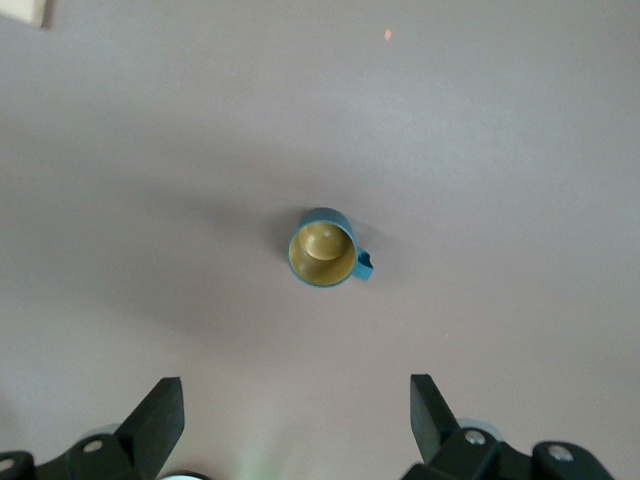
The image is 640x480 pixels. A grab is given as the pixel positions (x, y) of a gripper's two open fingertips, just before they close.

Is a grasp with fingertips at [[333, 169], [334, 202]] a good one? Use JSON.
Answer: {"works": false, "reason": "misses"}

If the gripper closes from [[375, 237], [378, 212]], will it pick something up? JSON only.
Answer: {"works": false, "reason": "misses"}

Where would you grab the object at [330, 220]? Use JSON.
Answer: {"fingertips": [[316, 236], [327, 198]]}

